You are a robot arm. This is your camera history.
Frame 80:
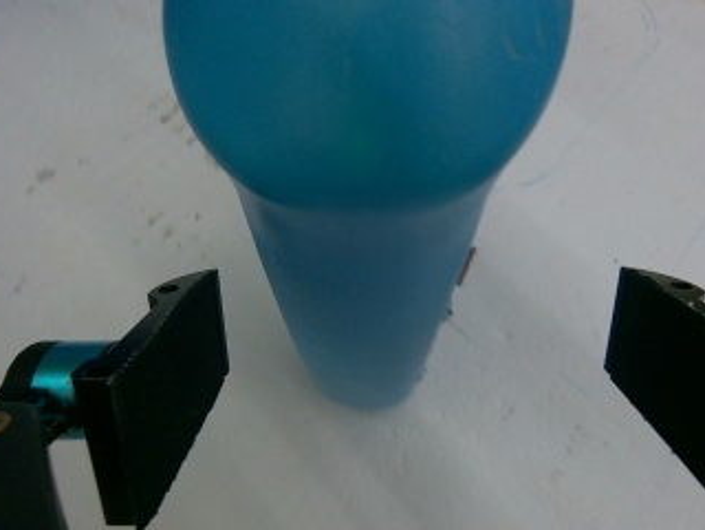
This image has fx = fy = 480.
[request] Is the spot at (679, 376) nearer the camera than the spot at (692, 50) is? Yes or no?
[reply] yes
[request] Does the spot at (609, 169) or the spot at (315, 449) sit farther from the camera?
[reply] spot at (609, 169)
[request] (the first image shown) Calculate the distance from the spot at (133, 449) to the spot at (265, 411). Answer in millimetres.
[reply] 127
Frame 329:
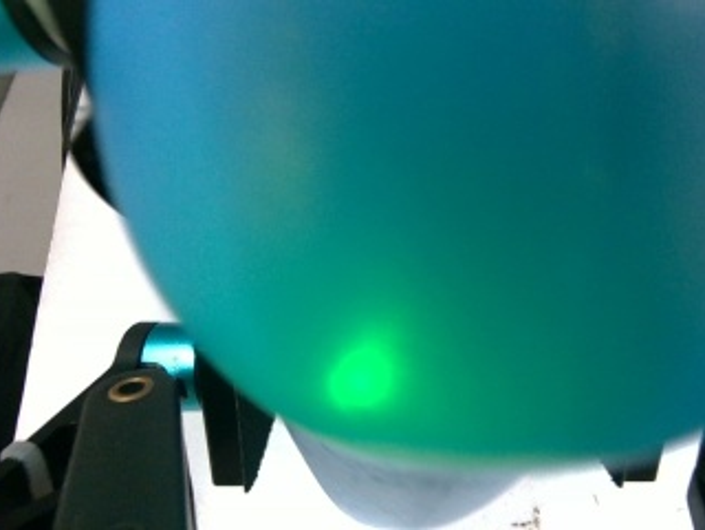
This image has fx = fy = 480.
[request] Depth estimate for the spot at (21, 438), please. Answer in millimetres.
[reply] 242
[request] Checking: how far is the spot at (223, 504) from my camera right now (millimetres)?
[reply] 223
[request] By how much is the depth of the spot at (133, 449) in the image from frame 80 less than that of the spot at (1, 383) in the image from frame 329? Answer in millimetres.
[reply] 301
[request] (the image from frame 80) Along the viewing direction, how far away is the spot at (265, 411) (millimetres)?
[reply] 190
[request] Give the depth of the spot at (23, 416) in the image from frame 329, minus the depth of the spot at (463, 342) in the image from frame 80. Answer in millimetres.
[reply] 48
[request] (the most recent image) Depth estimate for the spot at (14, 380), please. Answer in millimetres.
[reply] 371
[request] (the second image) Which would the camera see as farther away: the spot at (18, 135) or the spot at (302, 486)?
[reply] spot at (18, 135)
